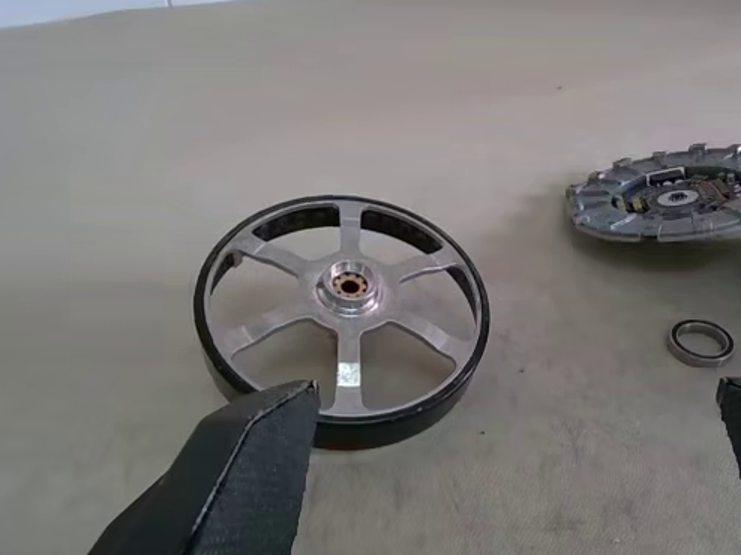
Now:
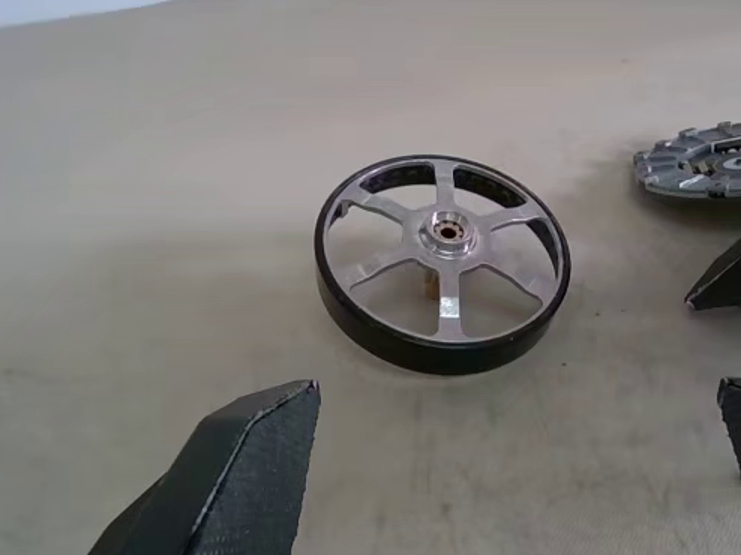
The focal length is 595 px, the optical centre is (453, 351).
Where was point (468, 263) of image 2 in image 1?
[372, 321]
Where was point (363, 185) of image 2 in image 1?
[257, 231]
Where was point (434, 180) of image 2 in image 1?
[339, 224]
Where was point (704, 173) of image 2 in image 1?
[637, 211]
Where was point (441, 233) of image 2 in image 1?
[342, 287]
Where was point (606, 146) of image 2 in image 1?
[538, 179]
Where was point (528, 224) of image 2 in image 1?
[446, 271]
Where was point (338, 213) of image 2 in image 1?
[228, 265]
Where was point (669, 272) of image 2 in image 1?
[601, 320]
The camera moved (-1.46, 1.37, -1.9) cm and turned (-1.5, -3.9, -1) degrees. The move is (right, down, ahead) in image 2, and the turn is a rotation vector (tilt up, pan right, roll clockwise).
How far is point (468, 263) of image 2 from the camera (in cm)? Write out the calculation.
Match in image 1: (372, 321)
Lens distortion: small
Corrected for the turn = (372, 321) rotated by (1.5, 3.9, 1) degrees = (414, 305)
Disparity in x = 414 − 468 = -54 px
Pixels from centre = 414 − 453 = -39 px
Depth = (focal length × move right − pixels from centre × move ahead) / disparity = (595 × (-1.46) − (-39) × (-1.9)) / (-54) = (-868.7 − 74.1) / (-54) = -942.8 / (-54) = 17.5 cm
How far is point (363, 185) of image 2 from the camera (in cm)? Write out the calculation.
Match in image 1: (257, 231)
Lens distortion: small
Corrected for the turn = (257, 231) rotated by (1.5, 3.9, 1) degrees = (302, 214)
Disparity in x = 302 − 363 = -61 px
Pixels from centre = 302 − 453 = -151 px
Depth = (focal length × move right − pixels from centre × move ahead) / disparity = (595 × (-1.46) − (-151) × (-1.9)) / (-61) = (-868.7 − 286.9) / (-61) = -1155.6 / (-61) = 18.9 cm
